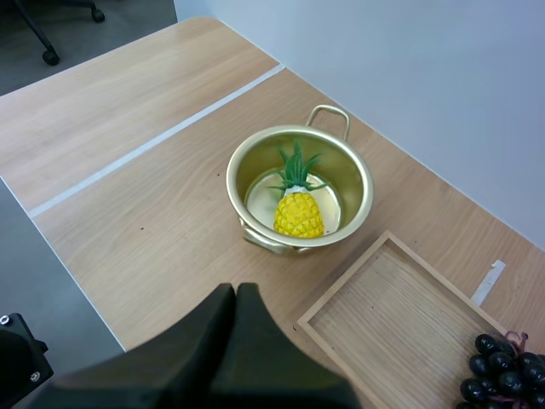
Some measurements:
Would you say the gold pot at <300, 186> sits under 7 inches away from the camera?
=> no
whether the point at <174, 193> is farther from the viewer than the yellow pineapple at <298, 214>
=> yes
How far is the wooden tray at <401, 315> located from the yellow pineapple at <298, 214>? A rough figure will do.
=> about 6 inches
